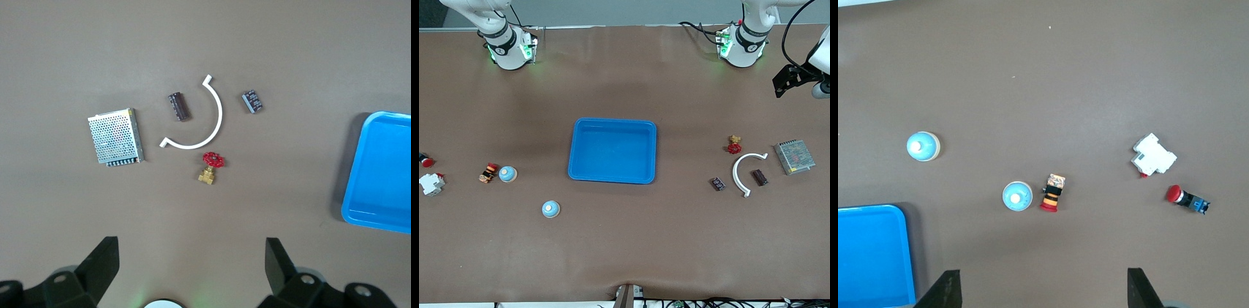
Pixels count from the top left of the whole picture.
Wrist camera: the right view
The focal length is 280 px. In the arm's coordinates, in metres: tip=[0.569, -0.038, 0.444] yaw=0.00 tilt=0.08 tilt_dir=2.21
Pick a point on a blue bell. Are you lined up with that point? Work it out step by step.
Blue bell: at (1018, 196)
Going straight down, the gripper lands at: (1065, 187)
Offset right in the image ~ -0.096 m
Offset up in the image ~ -0.013 m
Image right, in the arm's axes = (cos(yaw), sin(yaw)) = (cos(0.00), sin(0.00)) = (1.000, 0.000)
Image up, in the arm's axes = (-sin(yaw), cos(yaw)) = (0.000, 1.000)
Move = offset right * image right + offset up * image up = -0.096 * (1.000, 0.000) + (-0.013) * (0.000, 1.000) = (-0.096, -0.013) m
New position = tip + move = (0.569, -0.038) + (-0.096, -0.013) = (0.473, -0.051) m
Distance to move = sqrt((-0.096)**2 + (-0.013)**2) = 0.097 m
Lined up (within 0.02 m)? 0.097 >= 0.02, so no
